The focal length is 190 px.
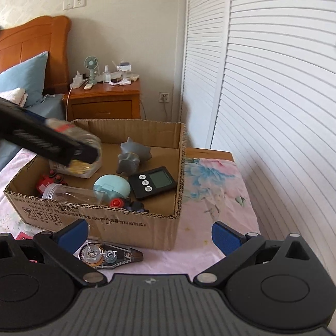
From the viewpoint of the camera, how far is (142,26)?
1.105 m

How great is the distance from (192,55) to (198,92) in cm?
28.0

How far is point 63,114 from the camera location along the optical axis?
3.363 feet

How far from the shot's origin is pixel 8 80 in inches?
32.55

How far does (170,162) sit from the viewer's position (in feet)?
1.245

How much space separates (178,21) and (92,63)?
0.689 metres

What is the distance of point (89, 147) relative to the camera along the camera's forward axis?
17.4 centimetres

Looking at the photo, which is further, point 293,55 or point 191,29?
point 191,29

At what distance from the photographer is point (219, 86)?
0.676m

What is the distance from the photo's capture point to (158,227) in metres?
0.204

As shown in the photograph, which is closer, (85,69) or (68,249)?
(68,249)

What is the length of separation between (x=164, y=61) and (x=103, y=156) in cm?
121.0

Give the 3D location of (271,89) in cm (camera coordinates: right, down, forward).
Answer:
(25.3, -18.9, 38.9)

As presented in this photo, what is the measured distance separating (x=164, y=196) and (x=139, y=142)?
0.168 m

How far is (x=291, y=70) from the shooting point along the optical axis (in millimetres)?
307

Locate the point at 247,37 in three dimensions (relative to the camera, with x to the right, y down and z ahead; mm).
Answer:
(241, -384, 435)

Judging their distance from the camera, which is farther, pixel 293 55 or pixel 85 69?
pixel 85 69
